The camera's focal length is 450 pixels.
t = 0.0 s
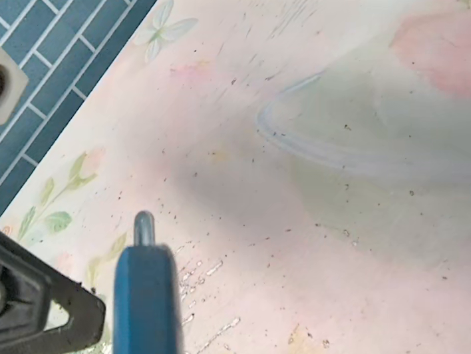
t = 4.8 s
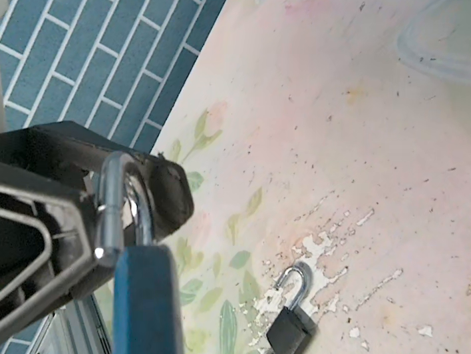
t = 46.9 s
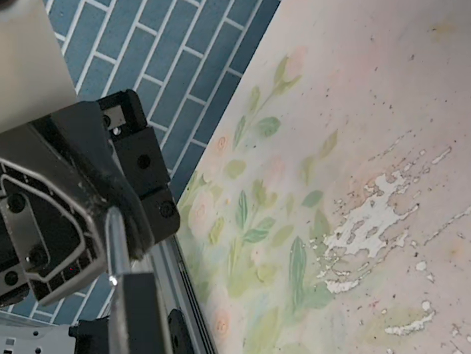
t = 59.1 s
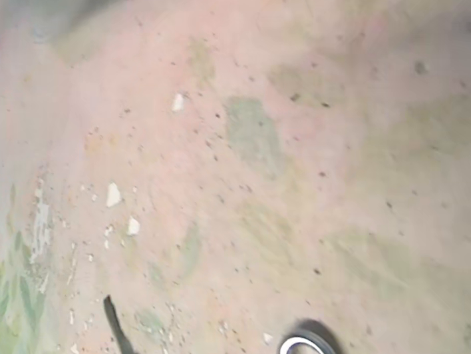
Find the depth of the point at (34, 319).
~0.454 metres.
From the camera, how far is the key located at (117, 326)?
~0.319 metres.
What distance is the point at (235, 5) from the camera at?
~0.251 metres.
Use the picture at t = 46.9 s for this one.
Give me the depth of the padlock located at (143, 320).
~0.087 metres.
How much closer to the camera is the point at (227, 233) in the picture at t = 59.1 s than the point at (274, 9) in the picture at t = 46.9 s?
0.447 metres.
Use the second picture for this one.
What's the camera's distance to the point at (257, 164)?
~0.476 metres.
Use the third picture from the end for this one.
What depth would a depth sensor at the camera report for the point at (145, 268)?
~0.085 metres.
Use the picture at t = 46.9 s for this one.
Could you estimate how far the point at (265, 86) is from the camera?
~0.613 metres.
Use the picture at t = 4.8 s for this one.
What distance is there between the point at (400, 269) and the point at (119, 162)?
~0.271 metres.
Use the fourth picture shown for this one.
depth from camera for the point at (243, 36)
~0.247 metres.
